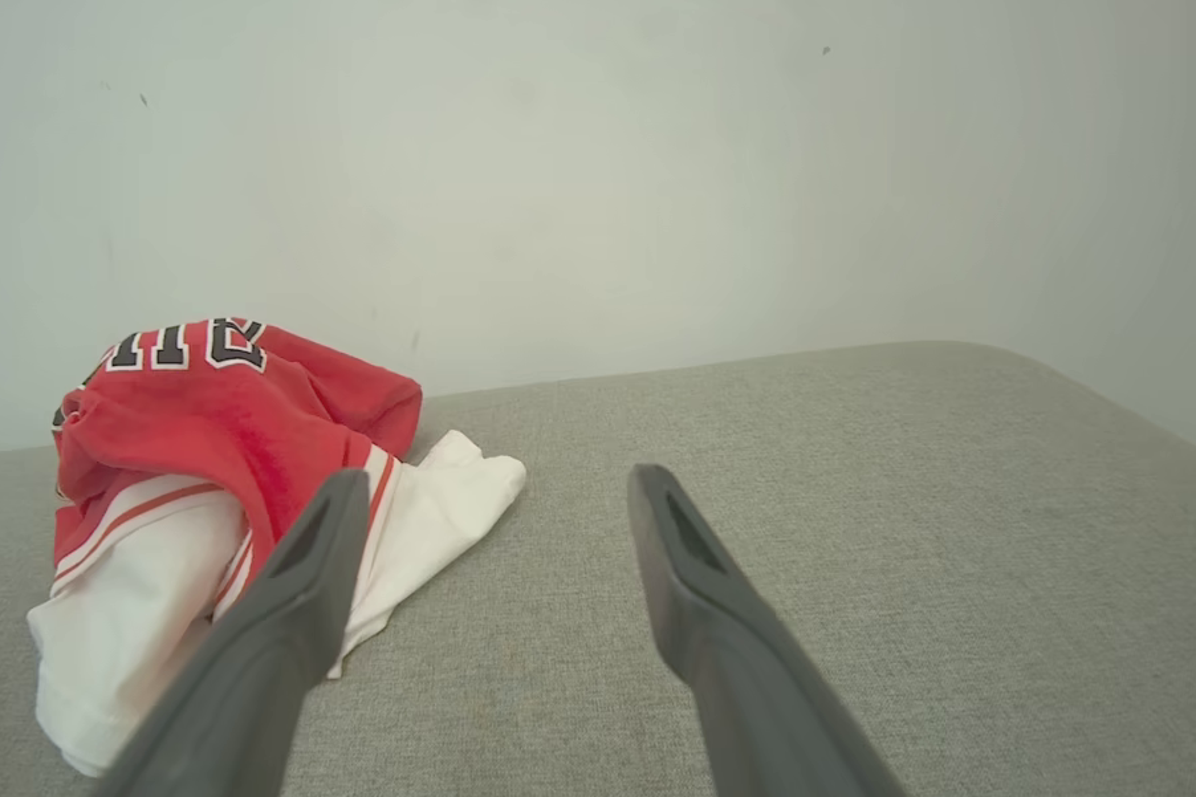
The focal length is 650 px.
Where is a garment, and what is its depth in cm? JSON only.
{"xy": [223, 410], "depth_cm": 25.5}
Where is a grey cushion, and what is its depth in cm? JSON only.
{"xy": [1078, 613], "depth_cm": 23.4}
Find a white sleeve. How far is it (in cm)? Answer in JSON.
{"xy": [123, 619], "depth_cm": 23.8}
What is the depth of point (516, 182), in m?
0.582
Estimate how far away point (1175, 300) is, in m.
0.602
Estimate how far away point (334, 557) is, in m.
0.092
